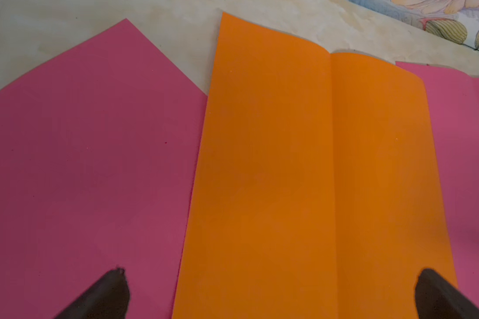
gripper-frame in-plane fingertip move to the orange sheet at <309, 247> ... 2.5 centimetres right / 7.1 centimetres down
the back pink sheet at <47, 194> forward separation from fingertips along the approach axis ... 6.1 centimetres
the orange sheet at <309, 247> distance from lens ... 19.6 centimetres
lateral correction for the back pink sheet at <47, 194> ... Left
